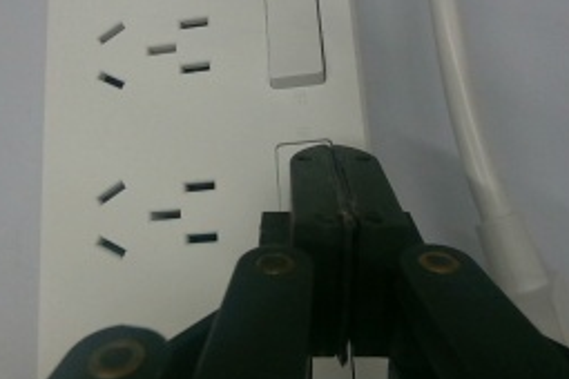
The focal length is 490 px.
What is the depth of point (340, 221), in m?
0.076
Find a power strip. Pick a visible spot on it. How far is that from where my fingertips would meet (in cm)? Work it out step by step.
Where the fingertips would meet: at (325, 186), depth ≈ 11.2 cm
Power strip: at (204, 76), depth ≈ 12.6 cm
Forward = object depth - fingertip depth = 12.6 - 11.2 = 1.4 cm
Right of the fingertips ≈ -3.0 cm
Down from the fingertips ≈ -2.8 cm
Straight-line distance = sqrt(forward^2 + right^2 + down^2) = sqrt(1.4^2 + (-3.0)^2 + (-2.8)^2) = 4.3 cm
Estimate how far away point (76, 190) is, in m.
0.125
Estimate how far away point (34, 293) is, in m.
0.147
